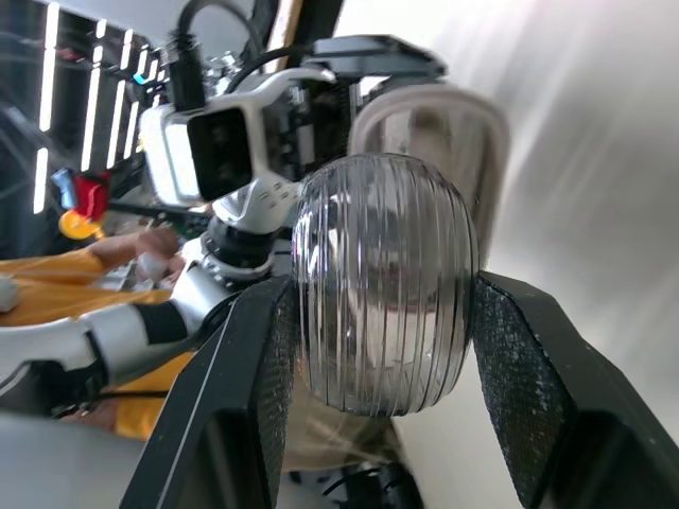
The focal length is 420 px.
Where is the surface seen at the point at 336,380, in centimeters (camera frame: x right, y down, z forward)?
(-0.1, 2.8, 9.5)

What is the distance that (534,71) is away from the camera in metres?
0.189

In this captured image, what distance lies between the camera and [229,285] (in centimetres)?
35.3

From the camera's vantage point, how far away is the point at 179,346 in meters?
0.368

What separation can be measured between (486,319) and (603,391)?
0.101 ft

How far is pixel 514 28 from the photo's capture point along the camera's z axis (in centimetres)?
21.2

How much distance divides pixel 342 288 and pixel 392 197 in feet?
0.075

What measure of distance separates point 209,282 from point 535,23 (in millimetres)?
292

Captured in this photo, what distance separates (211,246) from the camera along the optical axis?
13.53 inches

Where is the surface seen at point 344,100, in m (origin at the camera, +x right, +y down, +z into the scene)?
(0.001, -0.077, 0.205)

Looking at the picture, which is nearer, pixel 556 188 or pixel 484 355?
pixel 484 355

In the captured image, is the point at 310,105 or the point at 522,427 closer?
the point at 522,427

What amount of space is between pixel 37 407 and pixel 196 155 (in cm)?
25.5

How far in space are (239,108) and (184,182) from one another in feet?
0.140

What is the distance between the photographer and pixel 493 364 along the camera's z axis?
3.31 inches

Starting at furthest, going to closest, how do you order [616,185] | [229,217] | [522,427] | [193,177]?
[229,217]
[193,177]
[616,185]
[522,427]

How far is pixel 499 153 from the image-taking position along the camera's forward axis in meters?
0.123

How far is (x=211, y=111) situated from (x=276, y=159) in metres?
0.042

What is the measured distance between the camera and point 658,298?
0.371 ft

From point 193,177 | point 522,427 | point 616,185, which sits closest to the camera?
point 522,427

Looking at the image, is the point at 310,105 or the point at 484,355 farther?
the point at 310,105

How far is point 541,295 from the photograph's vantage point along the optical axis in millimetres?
76

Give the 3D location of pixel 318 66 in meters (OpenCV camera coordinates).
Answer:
(-0.011, -0.089, 0.192)
